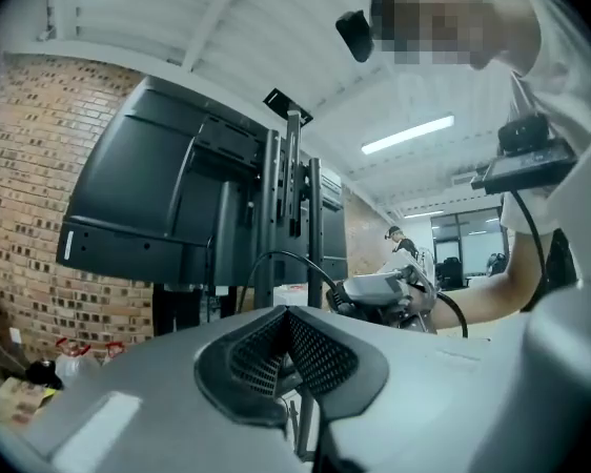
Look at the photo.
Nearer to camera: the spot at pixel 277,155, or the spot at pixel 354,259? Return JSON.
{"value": "spot at pixel 277,155"}
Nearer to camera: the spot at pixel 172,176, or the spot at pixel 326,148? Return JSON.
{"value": "spot at pixel 172,176"}
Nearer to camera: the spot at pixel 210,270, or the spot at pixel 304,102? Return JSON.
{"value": "spot at pixel 210,270"}
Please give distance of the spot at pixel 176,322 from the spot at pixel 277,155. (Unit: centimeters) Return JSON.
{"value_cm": 76.4}
